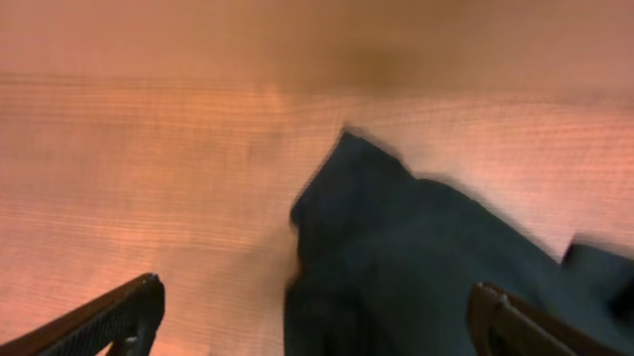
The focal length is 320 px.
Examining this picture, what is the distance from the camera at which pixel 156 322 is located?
0.092 metres

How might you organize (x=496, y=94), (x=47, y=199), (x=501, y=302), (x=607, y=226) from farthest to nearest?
1. (x=47, y=199)
2. (x=496, y=94)
3. (x=607, y=226)
4. (x=501, y=302)

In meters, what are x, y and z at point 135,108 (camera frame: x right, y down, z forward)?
(-0.207, -0.080, 0.360)

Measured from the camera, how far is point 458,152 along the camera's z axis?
28.1cm

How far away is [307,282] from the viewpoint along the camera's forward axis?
26.1 cm

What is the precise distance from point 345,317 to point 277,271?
74 millimetres

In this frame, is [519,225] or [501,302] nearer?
[501,302]

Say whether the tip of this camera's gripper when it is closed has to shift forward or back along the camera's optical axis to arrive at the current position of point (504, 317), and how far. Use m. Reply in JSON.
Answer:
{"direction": "back", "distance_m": 0.018}

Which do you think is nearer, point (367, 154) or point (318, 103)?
point (367, 154)

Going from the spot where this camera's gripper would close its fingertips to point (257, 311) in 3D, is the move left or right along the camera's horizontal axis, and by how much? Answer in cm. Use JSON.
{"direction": "left", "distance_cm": 5.3}

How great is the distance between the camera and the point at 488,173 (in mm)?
272

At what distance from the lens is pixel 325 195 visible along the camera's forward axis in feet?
0.956

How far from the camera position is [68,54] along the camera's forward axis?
0.343 meters

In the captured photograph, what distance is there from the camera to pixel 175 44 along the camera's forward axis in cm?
29.9

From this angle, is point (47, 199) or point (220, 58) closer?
point (220, 58)

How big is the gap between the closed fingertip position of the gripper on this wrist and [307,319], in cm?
16.9

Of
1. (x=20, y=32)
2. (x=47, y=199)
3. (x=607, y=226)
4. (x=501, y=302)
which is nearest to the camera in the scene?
(x=501, y=302)

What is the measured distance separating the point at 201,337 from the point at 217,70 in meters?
0.254

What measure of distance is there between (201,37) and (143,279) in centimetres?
26.0

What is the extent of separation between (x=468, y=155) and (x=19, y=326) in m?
0.463

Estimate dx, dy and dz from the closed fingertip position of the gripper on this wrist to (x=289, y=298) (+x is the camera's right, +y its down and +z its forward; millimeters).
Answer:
(-23, 65, 170)

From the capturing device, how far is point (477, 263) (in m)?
0.242

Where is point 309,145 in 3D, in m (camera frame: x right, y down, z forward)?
(-0.009, -0.032, 0.309)

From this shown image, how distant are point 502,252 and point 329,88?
209mm

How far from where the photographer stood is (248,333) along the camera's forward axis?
0.910 feet

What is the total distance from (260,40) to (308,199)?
14.7 centimetres

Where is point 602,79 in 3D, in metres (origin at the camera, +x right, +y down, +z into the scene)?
(0.224, -0.079, 0.251)
